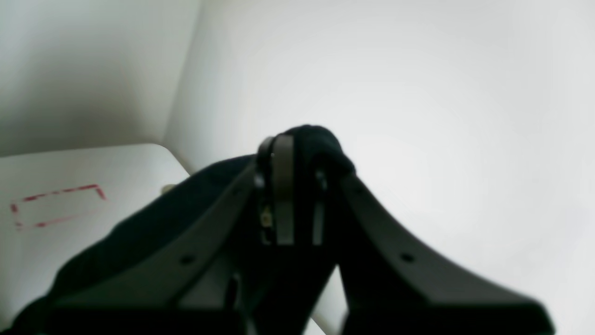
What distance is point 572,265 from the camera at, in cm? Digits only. 39
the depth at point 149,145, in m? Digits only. 0.81
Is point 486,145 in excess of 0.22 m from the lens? yes
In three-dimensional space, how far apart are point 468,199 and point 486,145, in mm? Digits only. 99
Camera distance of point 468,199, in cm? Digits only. 46
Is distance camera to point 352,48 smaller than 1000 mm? yes
